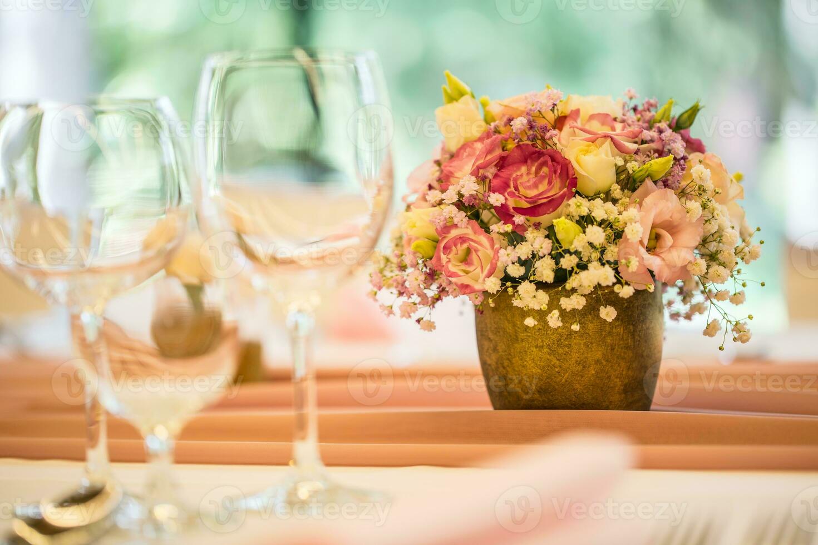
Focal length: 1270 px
Compute the depth of the wine glass stem @ (x=92, y=401) in camera coordinates. [centimeters] Just the number.
=> 62.9
Compute the depth of the textured pot @ (x=572, y=353) in camera coordinates. [centimeters] Just the number.
=> 75.8
Compute the depth of the flower bouquet @ (x=570, y=242) in camera coordinates. [centimeters] Just the number.
=> 72.9
Compute the depth of the wine glass @ (x=296, y=201) in camera coordinates. [centimeters] Just the number.
=> 62.2
